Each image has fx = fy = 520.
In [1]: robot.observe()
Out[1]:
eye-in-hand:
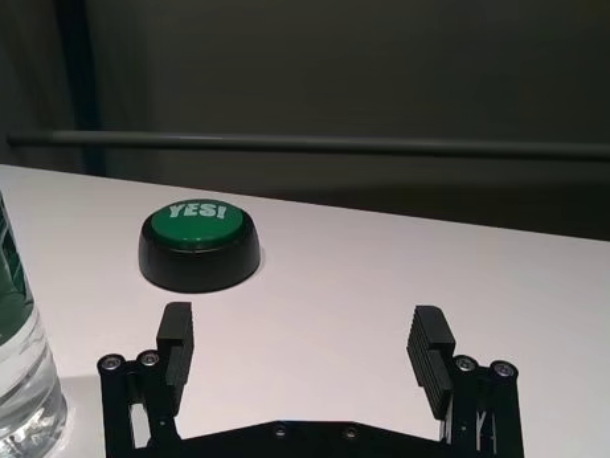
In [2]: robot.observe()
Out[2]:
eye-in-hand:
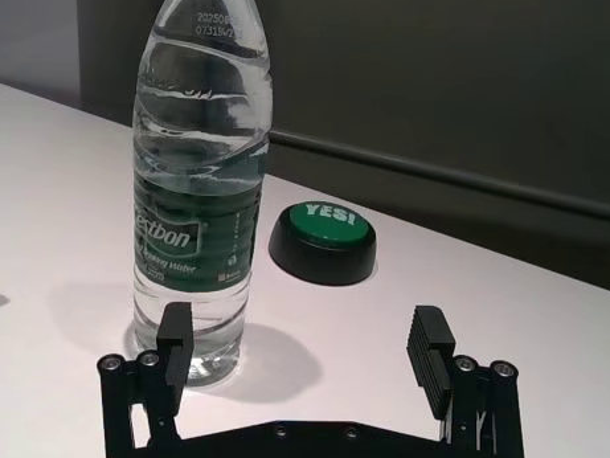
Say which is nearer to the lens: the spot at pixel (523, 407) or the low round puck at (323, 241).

That would be the spot at pixel (523, 407).

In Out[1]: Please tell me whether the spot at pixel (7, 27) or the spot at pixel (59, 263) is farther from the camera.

The farther one is the spot at pixel (7, 27).

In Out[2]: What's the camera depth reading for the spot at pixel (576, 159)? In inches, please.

It's 35.7 inches away.

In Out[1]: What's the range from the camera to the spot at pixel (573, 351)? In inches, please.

Close to 12.3 inches.

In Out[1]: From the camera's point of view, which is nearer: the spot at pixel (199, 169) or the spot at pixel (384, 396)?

That would be the spot at pixel (384, 396).

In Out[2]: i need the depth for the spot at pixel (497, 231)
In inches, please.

39.7 inches.

